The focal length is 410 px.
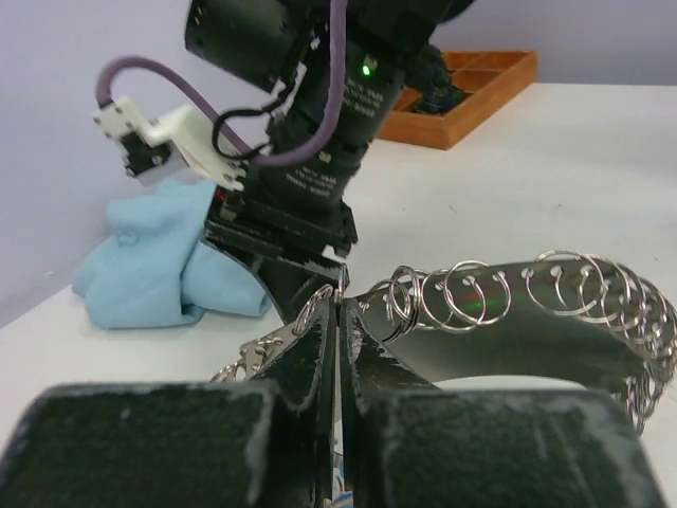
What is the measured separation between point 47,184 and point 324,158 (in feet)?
1.588

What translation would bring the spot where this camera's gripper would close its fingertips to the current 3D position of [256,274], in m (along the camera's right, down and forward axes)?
(-0.056, -0.005, 0.123)

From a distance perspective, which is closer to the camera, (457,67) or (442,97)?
(442,97)

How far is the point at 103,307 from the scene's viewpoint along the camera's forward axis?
44.9cm

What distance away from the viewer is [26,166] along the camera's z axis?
51.5 cm

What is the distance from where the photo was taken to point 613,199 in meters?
0.419

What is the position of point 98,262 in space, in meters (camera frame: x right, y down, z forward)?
(-0.308, 0.012, 0.512)

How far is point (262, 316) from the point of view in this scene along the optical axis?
41.8cm

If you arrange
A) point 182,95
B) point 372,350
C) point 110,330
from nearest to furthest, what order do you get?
point 372,350
point 110,330
point 182,95

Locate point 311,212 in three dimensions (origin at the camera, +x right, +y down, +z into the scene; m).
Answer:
(-0.021, -0.025, 0.257)

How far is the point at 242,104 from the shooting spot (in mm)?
706

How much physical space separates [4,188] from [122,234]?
0.467 feet

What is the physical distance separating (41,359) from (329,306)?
47.6cm

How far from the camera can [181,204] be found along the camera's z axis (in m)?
0.521

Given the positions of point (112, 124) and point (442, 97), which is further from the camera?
point (442, 97)

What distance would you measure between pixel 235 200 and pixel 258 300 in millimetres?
183

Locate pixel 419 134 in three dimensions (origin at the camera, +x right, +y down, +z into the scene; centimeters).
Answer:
(10.9, -17.4, 60.6)

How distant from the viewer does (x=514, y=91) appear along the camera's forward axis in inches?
25.85

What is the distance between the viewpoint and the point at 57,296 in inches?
21.67

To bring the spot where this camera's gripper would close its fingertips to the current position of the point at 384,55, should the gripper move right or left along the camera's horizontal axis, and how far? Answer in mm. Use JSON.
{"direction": "right", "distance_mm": 22}

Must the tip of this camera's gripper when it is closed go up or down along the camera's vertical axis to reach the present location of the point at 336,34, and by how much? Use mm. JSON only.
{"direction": "up", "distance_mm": 124}

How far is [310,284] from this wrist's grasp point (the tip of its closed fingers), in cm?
12.8

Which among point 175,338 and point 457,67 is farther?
point 457,67

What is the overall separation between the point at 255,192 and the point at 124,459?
0.732 ft

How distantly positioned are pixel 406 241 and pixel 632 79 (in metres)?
0.486

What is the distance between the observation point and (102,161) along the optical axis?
57.5cm

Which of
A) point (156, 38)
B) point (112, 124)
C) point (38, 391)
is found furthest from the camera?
point (156, 38)
